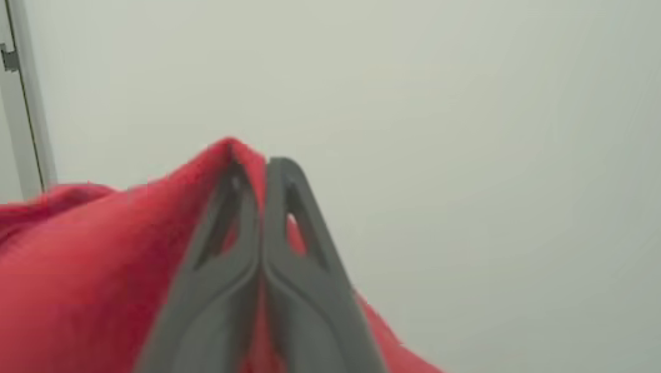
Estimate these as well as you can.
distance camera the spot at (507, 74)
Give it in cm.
About 51.8 cm

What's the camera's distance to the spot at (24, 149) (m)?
About 0.813 m

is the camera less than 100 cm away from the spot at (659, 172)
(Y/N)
Y

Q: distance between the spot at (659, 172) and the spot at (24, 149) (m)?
About 0.752 m

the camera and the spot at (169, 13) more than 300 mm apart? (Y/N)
Y

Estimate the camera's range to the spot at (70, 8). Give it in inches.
About 30.0 in

